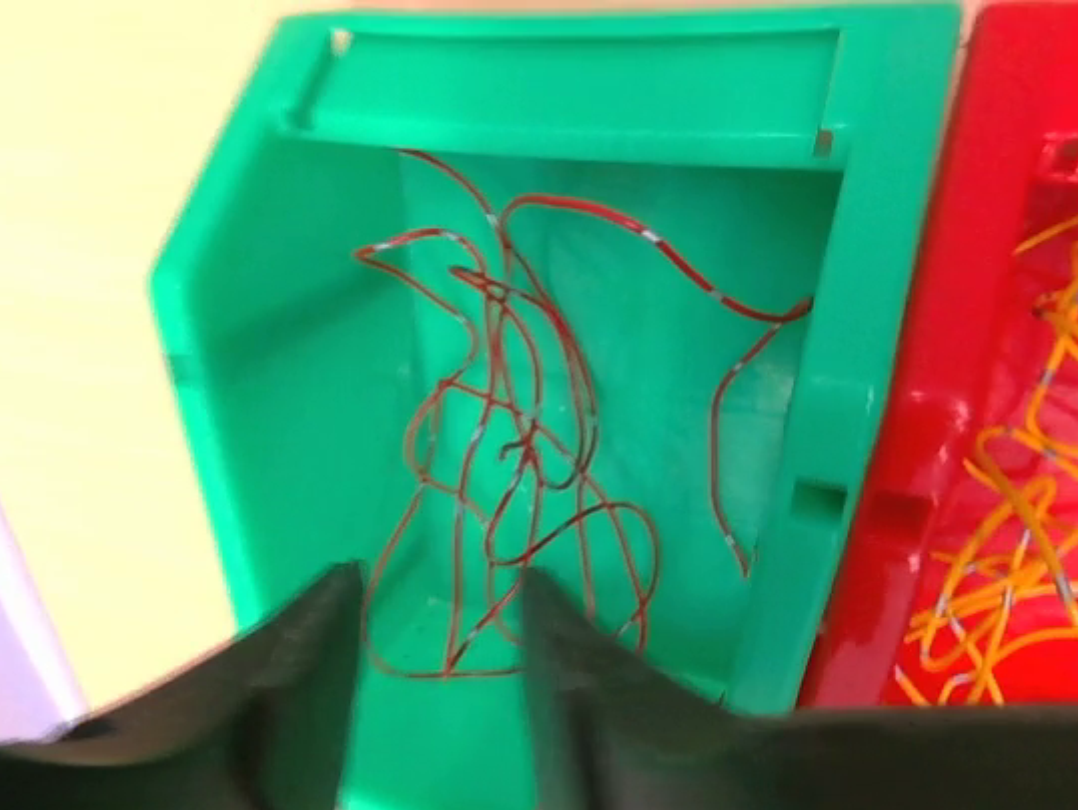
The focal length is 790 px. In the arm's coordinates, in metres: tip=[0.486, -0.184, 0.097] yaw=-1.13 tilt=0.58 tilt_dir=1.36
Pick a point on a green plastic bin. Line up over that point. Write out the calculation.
Green plastic bin: at (768, 135)
Spot straight below the gripper: (573, 427)
Offset right in the image ~ 0.042 m
Offset up in the image ~ 0.077 m
Image right, in the arm's axes = (cos(yaw), sin(yaw)) = (cos(-1.13), sin(-1.13)) = (0.427, -0.904)
Image up, in the arm's axes = (-sin(yaw), cos(yaw)) = (0.904, 0.427)
Move = offset right * image right + offset up * image up = 0.042 * (0.427, -0.904) + 0.077 * (0.904, 0.427) = (0.088, -0.005) m
Target = tip + move = (0.486, -0.184) + (0.088, -0.005) = (0.574, -0.189) m
Distance to move = sqrt(0.088**2 + (-0.005)**2) = 0.088 m
Lined up before moving (within 0.02 m)? 0.088 >= 0.02, so no
